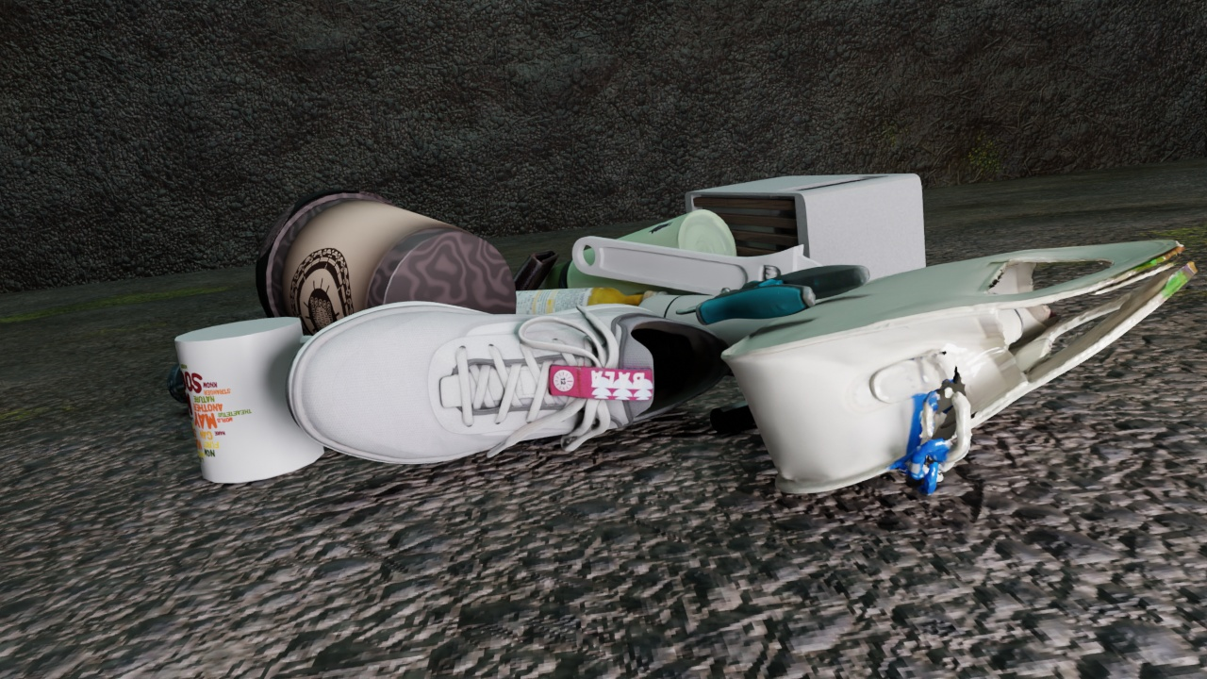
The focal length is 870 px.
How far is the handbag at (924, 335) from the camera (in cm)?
42.3
